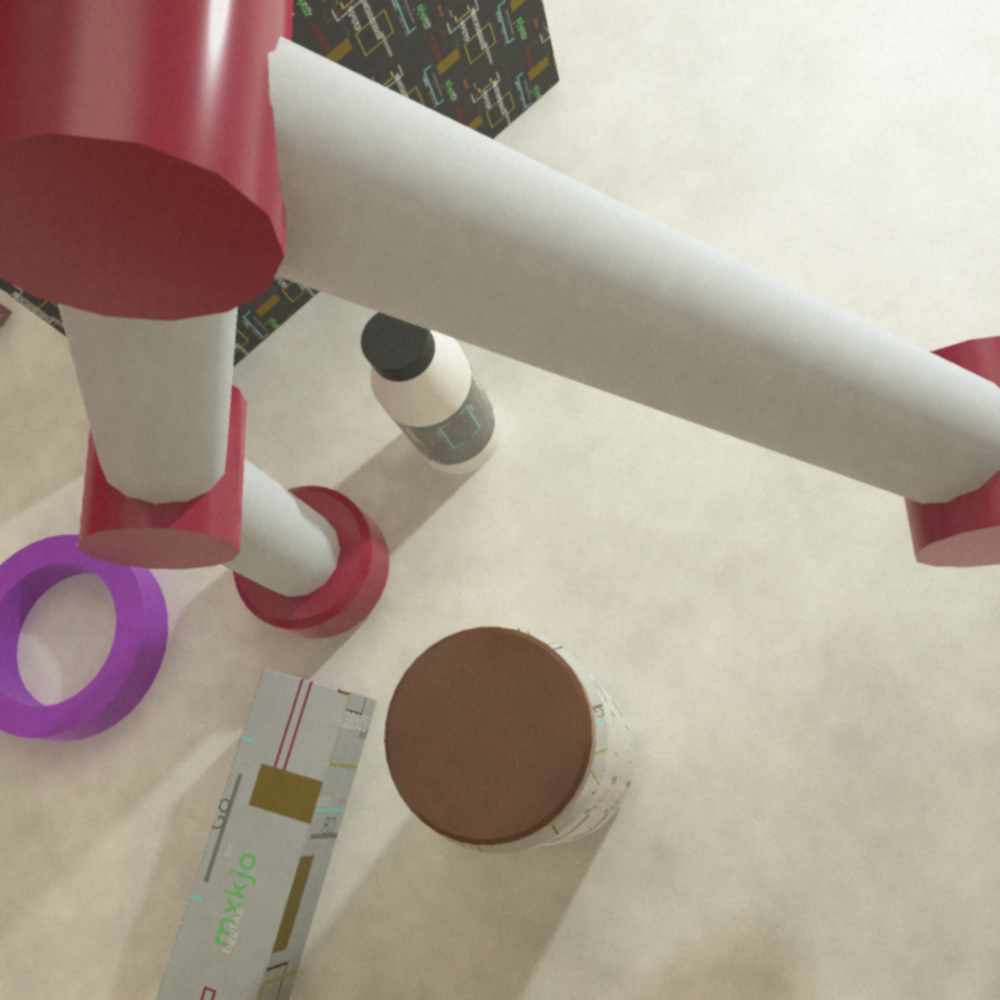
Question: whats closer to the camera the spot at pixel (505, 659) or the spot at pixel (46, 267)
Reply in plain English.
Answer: That would be the spot at pixel (46, 267).

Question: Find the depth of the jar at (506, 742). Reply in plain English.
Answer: 321 millimeters.

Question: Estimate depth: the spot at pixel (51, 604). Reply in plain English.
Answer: It's roughly 540 millimeters from the lens.

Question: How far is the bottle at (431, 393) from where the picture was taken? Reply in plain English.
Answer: Depth: 430 millimeters.

